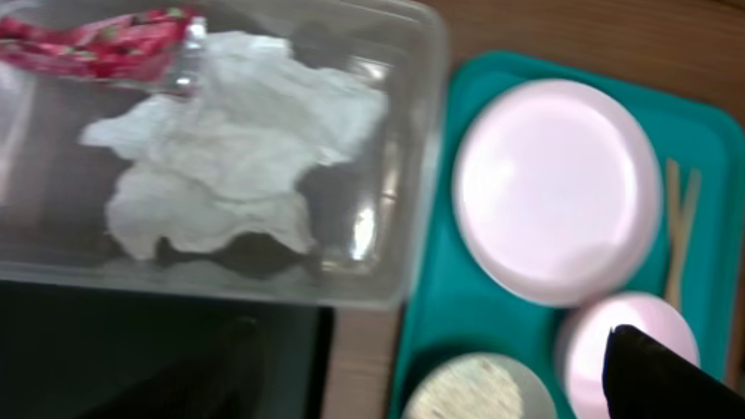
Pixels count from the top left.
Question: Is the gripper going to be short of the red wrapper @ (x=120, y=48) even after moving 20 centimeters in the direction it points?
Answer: yes

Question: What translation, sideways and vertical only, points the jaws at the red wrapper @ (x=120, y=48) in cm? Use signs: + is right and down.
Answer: [-20.4, -0.9]

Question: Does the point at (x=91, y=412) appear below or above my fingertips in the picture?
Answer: below

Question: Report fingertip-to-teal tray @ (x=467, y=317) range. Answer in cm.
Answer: 31.6

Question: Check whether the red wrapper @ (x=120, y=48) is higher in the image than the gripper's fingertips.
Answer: yes

